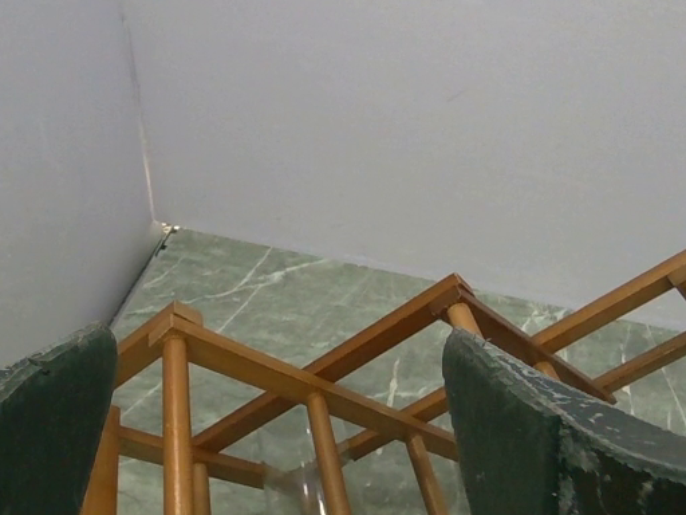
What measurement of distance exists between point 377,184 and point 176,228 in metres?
0.26

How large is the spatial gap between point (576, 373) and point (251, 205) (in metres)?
0.39

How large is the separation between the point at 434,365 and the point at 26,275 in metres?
0.38

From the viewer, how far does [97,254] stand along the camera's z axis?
0.57 metres

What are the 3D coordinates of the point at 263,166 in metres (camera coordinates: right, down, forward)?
(-0.087, -0.097, 0.622)

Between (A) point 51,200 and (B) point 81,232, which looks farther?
(B) point 81,232

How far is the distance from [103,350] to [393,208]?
507 millimetres

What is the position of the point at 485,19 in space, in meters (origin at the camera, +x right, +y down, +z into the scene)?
(0.116, -0.194, 0.483)

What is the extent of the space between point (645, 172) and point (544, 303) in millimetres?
177

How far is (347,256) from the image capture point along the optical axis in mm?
675

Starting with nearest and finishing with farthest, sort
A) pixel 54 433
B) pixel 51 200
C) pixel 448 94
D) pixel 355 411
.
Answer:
pixel 54 433 < pixel 355 411 < pixel 51 200 < pixel 448 94

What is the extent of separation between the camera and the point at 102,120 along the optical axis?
533 mm

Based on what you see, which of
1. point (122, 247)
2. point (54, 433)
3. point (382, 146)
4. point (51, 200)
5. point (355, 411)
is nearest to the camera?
point (54, 433)

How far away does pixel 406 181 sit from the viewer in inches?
23.50

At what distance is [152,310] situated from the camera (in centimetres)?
59.5

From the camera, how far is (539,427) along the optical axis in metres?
0.09

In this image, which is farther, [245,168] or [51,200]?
[245,168]

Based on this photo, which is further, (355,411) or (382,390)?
(382,390)

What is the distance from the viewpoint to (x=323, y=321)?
604 mm

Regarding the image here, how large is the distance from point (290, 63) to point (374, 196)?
16.2 cm

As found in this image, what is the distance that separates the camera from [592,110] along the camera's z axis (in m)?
0.51

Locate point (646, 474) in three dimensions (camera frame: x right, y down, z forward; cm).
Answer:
(3.5, 2.5, 6.8)

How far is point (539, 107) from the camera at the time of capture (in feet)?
1.71
